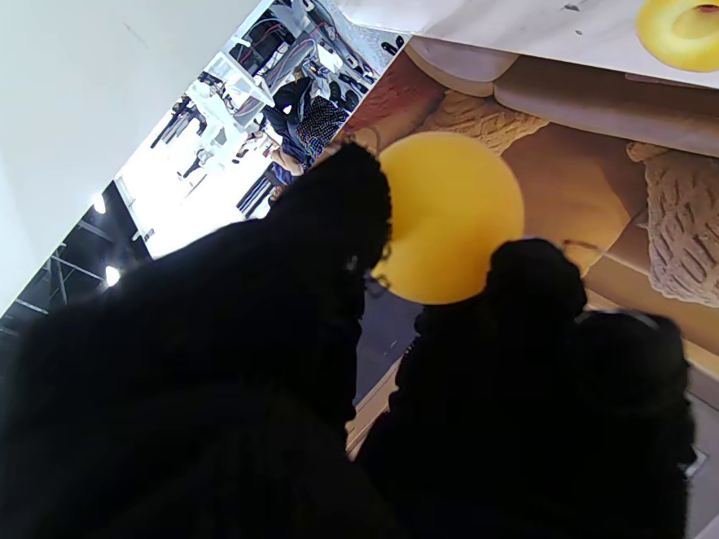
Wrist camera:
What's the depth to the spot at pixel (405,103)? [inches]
Roughly 32.7 inches from the viewpoint.

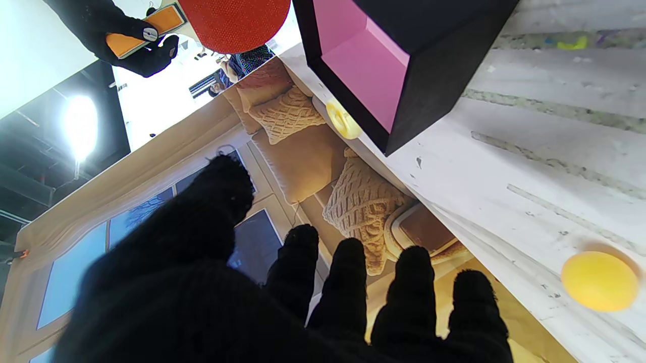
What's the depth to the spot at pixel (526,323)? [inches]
Roughly 16.4 inches from the viewpoint.

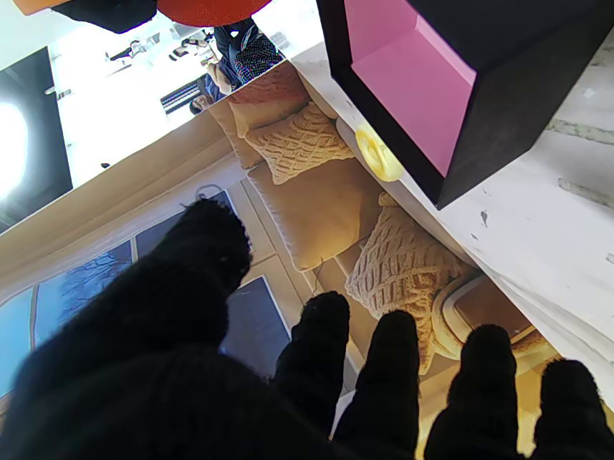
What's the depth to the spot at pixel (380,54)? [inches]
Roughly 10.7 inches from the viewpoint.

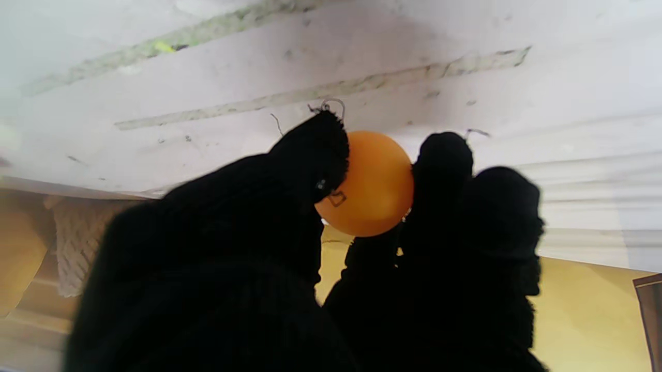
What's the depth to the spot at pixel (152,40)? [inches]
Roughly 5.0 inches from the viewpoint.

